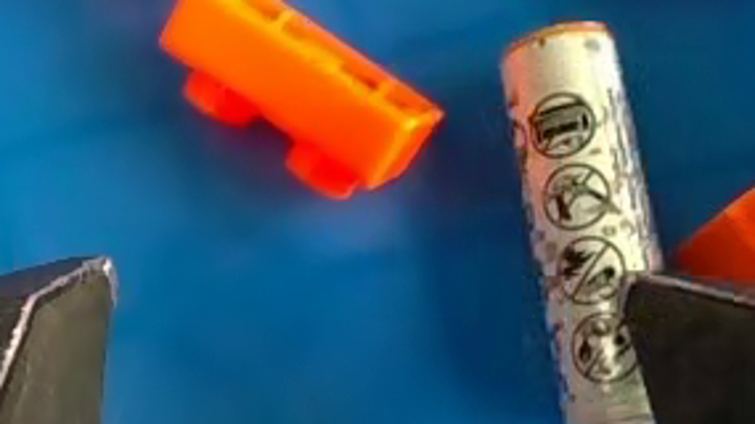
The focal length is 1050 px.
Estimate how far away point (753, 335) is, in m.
0.08
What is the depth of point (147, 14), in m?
0.14
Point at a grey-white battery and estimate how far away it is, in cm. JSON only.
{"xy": [570, 123], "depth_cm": 12.2}
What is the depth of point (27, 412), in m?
0.07
